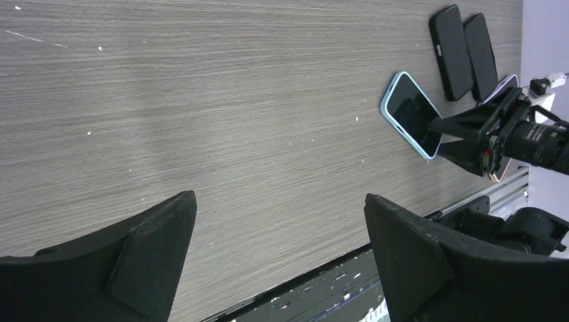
- Test item: indicate whether the light blue phone case @ [400, 74] is located left or right of the gripper.
= right
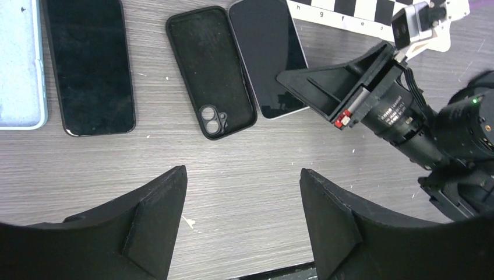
- Test item: indicate whether the phone case @ [200, 33] is located left or right of the gripper.
= left
